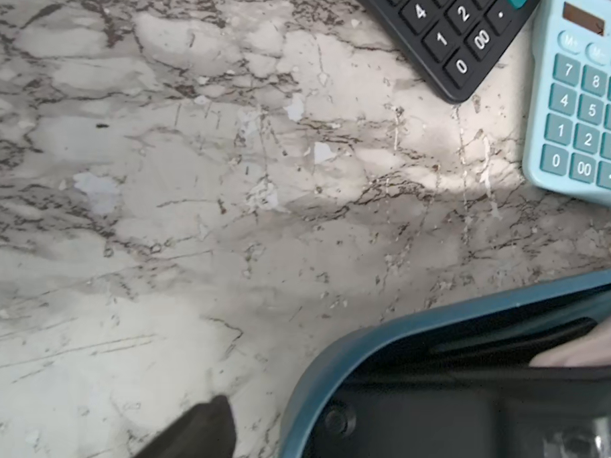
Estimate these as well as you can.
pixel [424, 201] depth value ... 228 mm.
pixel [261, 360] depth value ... 210 mm.
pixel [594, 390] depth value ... 131 mm.
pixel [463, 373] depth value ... 157 mm.
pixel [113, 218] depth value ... 203 mm.
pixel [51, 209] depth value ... 200 mm.
